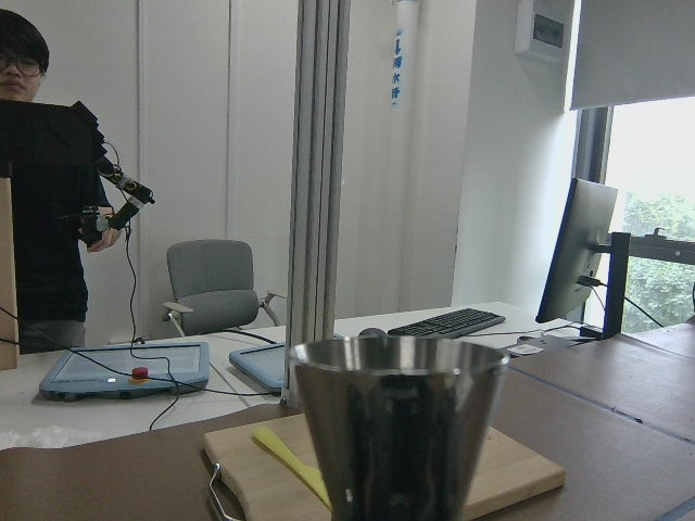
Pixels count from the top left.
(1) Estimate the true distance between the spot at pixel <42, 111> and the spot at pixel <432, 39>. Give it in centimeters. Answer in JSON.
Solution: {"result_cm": 211.6}
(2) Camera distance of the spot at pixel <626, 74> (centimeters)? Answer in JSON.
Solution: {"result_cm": 258.6}
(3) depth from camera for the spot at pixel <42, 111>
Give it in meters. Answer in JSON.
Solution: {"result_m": 1.005}
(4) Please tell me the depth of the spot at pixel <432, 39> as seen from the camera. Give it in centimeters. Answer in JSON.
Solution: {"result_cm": 262.8}
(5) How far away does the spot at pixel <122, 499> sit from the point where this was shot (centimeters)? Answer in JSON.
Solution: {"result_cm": 48.0}
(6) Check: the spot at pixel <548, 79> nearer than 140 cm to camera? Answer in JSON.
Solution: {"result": false}
